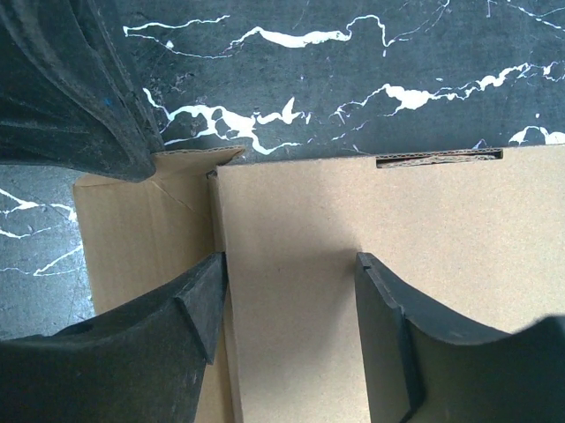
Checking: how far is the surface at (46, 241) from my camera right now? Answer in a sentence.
The surface at (46, 241) sits 185 millimeters from the camera.
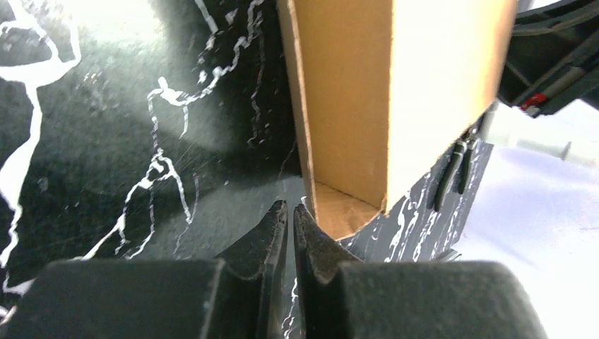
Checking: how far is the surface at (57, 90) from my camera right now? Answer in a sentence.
The surface at (57, 90) sits 98 millimeters from the camera.
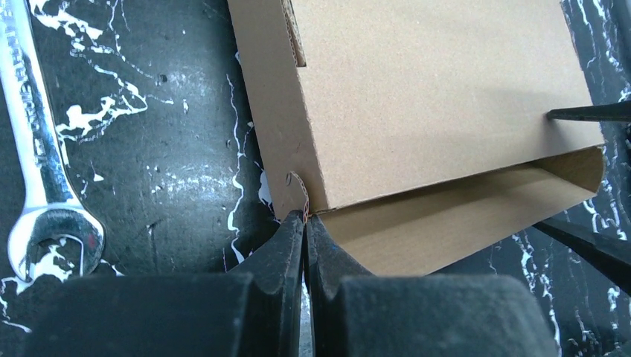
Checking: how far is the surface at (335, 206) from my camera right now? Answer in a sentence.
The surface at (335, 206) sits 129 millimeters from the camera.
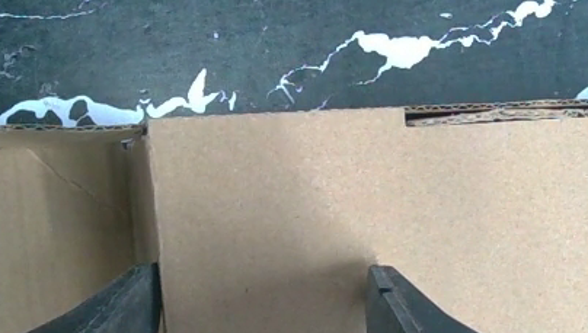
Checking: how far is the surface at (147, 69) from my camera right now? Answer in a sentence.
The surface at (147, 69) sits 195 millimeters from the camera.
